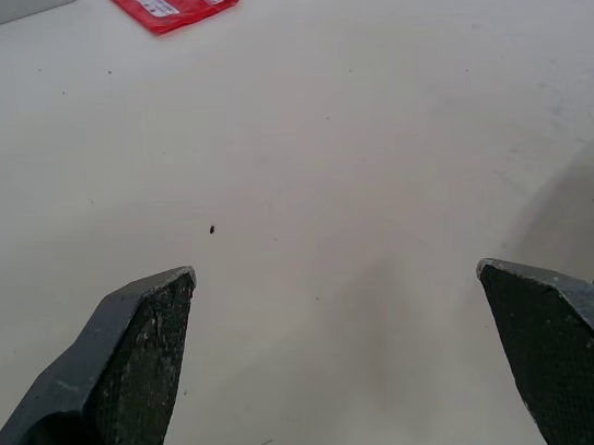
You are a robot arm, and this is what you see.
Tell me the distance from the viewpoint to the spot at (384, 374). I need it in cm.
12.5 centimeters
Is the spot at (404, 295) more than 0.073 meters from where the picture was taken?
yes
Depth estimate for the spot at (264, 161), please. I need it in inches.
7.7 inches
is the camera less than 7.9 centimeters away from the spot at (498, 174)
no
